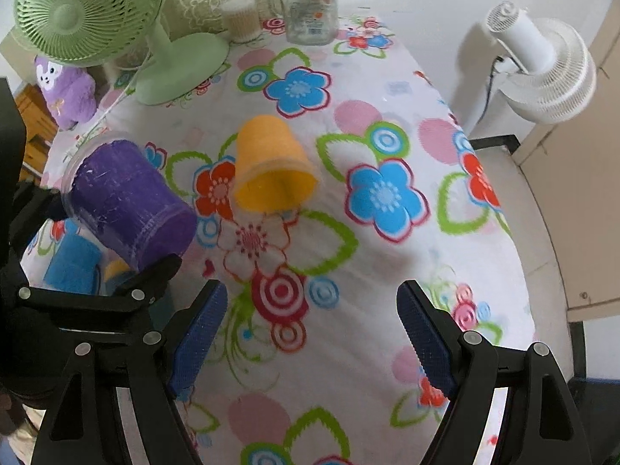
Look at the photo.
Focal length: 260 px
Please tell me whether the small beige cup located at (x=241, y=18) or the orange cup located at (x=273, y=166) is farther from the camera. Format: JSON
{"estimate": "small beige cup"}

I'm about to grab the orange cup located at (x=273, y=166). How wide is it (inches)? Format: JSON
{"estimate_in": 2.5}

I need the actual distance from the orange cup located at (x=273, y=166) to the small beige cup located at (x=241, y=18), not the on-screen one. (in inches) Format: JSON
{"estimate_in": 12.3}

